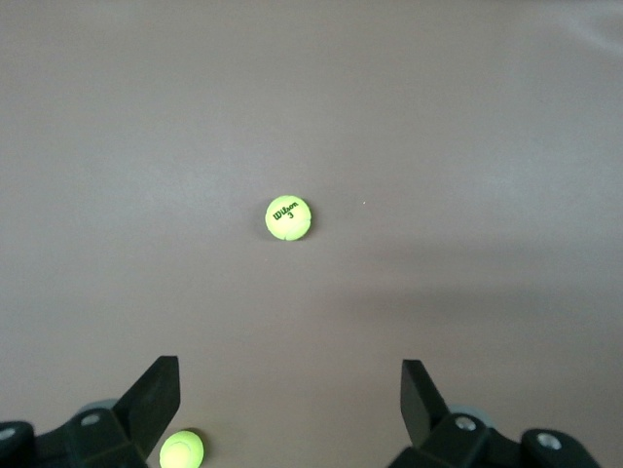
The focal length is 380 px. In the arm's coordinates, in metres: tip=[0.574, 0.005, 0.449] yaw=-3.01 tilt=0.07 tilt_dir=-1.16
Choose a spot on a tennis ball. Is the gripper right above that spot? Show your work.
Tennis ball: pixel (288, 217)
Spot straight below the gripper: (314, 270)
Gap right in the image ≈ -0.034 m
Gap up in the image ≈ 0.083 m
Image right, in the arm's axes = (cos(yaw), sin(yaw)) = (cos(-3.01), sin(-3.01)) = (-0.991, -0.131)
Image up, in the arm's axes = (-sin(yaw), cos(yaw)) = (0.131, -0.991)
Move = gap right * image right + gap up * image up = -0.034 * (-0.991, -0.131) + 0.083 * (0.131, -0.991) = (0.045, -0.078) m
Goal = tip + move = (0.574, 0.005) + (0.045, -0.078) = (0.619, -0.073) m
Distance to move = sqrt(0.045^2 + (-0.078)^2) = 0.090 m
Lined up (within 0.02 m)? 0.090 >= 0.02, so no
